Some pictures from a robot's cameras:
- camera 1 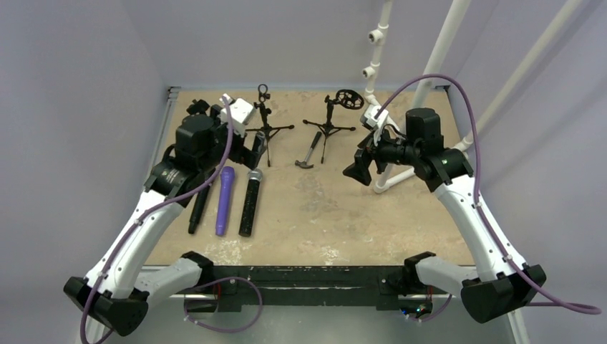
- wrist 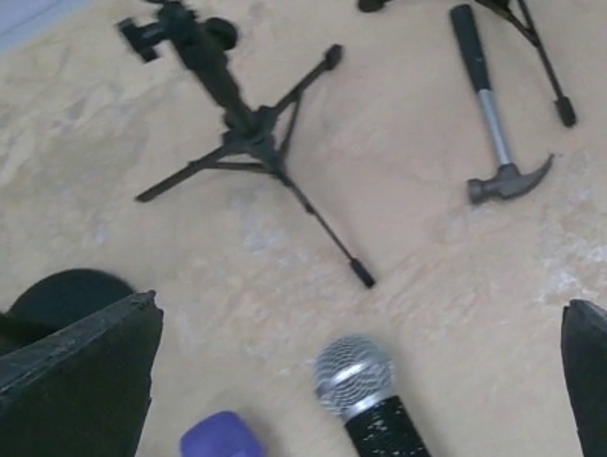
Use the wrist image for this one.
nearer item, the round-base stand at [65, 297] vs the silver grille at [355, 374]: The silver grille.
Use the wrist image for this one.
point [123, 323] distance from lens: 13.0cm.
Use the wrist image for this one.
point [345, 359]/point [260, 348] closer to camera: Point [345, 359].
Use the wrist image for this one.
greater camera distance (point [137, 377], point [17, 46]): Point [17, 46].
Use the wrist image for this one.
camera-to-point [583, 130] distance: 45.6cm.
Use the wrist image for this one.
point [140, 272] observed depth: 50.2cm.
